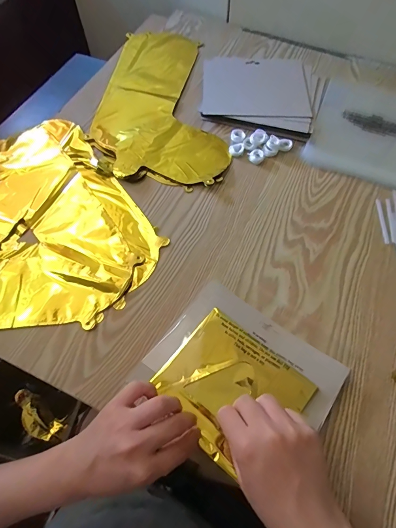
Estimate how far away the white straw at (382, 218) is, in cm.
46.3
